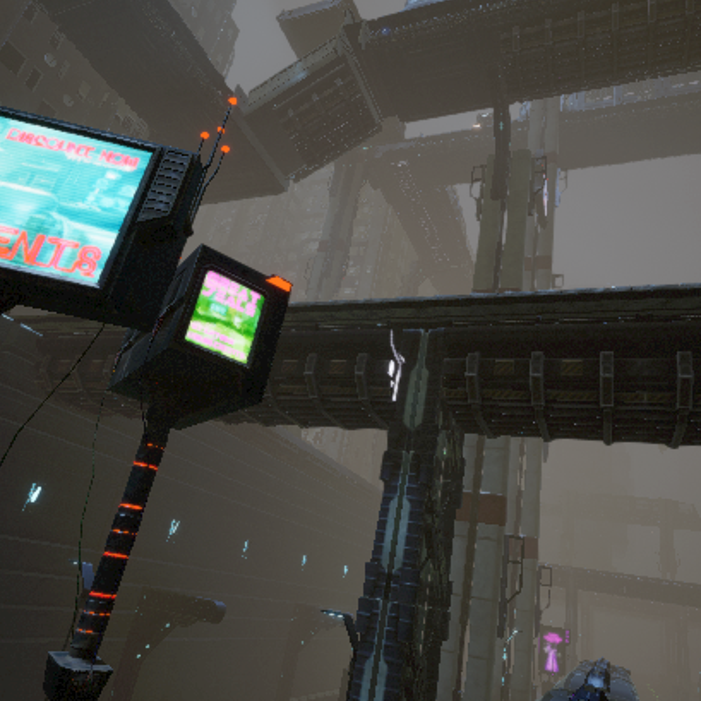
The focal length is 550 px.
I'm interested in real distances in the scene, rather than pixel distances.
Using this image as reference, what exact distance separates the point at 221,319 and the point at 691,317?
8.85 m

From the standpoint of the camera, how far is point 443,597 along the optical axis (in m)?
12.6

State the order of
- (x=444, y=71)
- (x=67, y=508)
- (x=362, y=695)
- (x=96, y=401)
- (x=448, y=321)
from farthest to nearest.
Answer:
(x=444, y=71), (x=67, y=508), (x=96, y=401), (x=448, y=321), (x=362, y=695)

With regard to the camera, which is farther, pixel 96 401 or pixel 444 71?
pixel 444 71

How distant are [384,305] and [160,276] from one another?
25.0 feet

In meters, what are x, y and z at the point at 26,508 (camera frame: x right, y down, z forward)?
(-10.11, 4.98, 17.77)

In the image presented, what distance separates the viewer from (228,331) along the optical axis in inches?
237

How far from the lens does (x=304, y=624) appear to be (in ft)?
100

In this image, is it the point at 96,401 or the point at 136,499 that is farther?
the point at 96,401

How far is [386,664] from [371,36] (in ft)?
84.7

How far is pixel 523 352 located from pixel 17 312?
88.8ft

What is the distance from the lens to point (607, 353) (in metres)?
10.5

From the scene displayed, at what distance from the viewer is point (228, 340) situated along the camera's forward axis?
601cm

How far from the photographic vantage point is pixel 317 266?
43.5m

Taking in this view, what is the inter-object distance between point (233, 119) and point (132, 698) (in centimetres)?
2531

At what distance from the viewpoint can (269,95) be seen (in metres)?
27.6

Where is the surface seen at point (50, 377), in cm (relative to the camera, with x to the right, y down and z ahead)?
(-916, 87, 1743)

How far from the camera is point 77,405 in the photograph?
60.7ft

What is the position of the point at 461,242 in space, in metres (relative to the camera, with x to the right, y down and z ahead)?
(12.14, -11.56, 58.63)

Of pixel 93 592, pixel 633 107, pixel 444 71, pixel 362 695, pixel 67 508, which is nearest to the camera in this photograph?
pixel 93 592

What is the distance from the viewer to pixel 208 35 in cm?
4260

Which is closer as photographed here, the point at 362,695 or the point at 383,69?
the point at 362,695

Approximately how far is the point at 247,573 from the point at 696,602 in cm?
4753
